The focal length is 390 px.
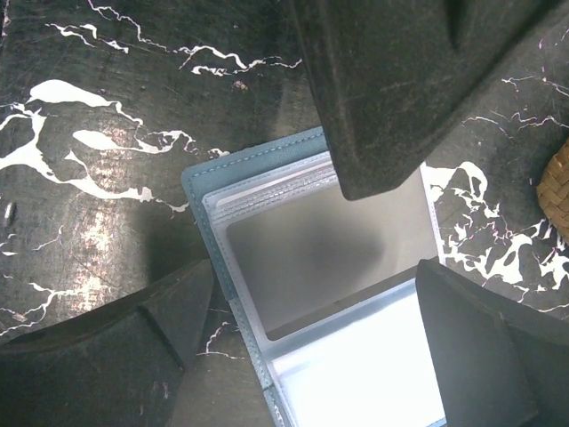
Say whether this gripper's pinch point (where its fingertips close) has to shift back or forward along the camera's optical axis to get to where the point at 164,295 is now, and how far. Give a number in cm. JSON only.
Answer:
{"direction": "back", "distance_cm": 4.3}

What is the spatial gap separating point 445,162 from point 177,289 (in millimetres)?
140

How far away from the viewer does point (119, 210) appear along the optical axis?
15.8 centimetres

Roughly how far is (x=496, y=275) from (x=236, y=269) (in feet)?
0.458

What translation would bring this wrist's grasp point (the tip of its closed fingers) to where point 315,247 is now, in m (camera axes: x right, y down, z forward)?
(0.007, -0.005, 0.009)

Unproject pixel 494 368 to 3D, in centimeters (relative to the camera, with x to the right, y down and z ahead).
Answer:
(4.6, 3.4, 7.9)

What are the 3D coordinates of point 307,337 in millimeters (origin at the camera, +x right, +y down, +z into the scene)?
(10, 54, 166)

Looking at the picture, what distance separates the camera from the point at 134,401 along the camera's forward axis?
0.088 metres

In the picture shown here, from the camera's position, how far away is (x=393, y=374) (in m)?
0.171

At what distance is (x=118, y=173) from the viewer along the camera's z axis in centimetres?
15.7

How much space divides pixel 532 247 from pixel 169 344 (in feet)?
0.630

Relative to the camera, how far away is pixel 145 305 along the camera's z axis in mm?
99

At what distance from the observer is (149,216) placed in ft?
0.526

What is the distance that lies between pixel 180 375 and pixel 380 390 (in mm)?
97

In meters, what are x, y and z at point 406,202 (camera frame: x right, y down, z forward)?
(0.053, -0.005, 0.164)

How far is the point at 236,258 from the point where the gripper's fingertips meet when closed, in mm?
24

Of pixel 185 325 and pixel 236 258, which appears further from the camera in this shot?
pixel 236 258

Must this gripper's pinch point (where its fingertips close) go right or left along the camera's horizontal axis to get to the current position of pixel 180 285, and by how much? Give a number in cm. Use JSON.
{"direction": "left", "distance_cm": 3.6}

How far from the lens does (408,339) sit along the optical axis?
0.563ft

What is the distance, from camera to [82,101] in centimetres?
15.3

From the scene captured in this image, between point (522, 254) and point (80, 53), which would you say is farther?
point (522, 254)

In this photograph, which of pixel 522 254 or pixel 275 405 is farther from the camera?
pixel 522 254

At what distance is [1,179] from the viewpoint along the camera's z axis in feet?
0.491

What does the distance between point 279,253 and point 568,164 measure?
15.1 cm

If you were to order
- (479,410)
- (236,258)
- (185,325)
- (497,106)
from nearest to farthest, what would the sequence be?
(479,410) → (185,325) → (236,258) → (497,106)

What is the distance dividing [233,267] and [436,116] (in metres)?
0.105

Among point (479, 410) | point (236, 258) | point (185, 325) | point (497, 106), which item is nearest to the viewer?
point (479, 410)
